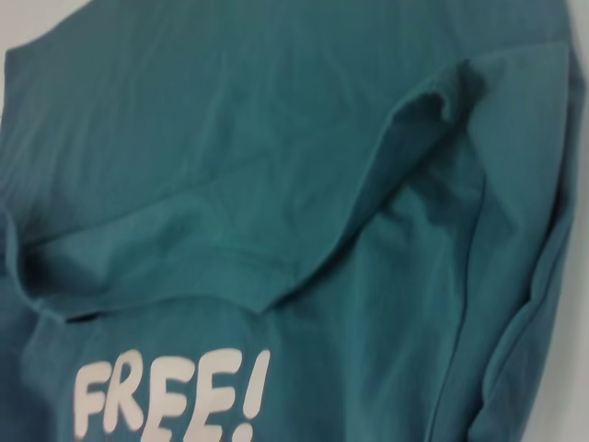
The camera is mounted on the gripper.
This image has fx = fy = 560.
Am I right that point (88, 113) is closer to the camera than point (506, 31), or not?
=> No.
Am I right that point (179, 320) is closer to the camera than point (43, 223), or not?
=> Yes.
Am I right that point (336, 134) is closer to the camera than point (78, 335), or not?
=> Yes.
